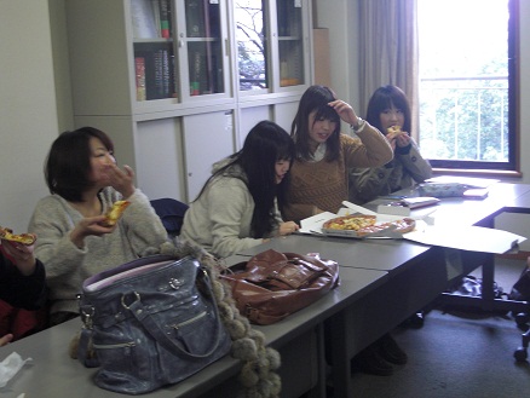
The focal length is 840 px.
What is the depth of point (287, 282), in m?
2.35
